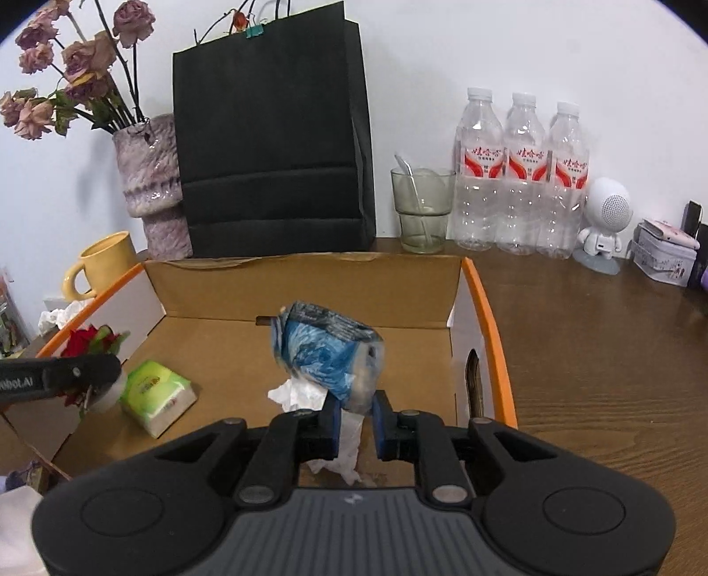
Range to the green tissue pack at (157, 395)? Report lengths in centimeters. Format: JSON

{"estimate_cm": 21.2}

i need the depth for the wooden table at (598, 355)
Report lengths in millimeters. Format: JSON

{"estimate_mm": 246}

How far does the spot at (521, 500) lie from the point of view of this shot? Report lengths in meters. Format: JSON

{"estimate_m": 0.050}

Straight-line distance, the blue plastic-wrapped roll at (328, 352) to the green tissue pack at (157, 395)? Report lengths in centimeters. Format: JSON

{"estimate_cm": 16.4}

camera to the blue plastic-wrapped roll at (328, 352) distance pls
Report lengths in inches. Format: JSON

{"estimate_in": 5.3}

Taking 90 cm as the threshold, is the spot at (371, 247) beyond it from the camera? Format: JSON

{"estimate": false}

